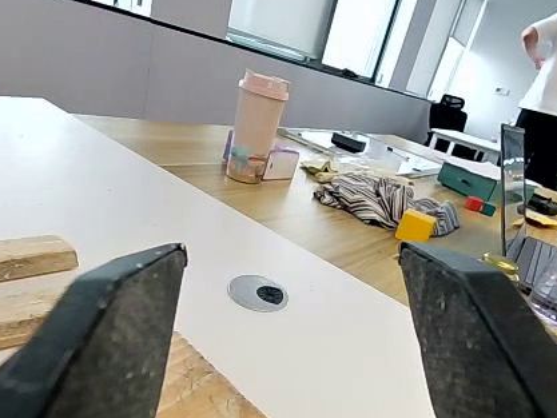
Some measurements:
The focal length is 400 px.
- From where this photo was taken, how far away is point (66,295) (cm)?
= 6.8
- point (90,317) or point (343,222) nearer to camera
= point (90,317)
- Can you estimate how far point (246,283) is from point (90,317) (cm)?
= 34.6
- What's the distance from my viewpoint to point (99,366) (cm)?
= 6.3
